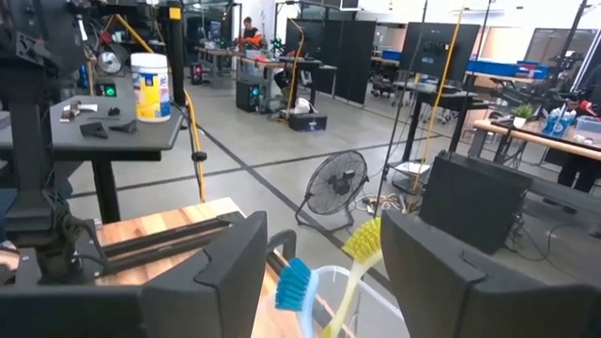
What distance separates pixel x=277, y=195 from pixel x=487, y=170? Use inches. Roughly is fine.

~65 inches

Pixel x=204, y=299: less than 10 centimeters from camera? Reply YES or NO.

YES

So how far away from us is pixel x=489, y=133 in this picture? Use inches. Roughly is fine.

~102 inches

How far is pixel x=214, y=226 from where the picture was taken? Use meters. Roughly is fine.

~0.74 meters

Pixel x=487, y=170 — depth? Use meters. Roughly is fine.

~2.15 meters

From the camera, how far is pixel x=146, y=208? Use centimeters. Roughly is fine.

~227 centimeters

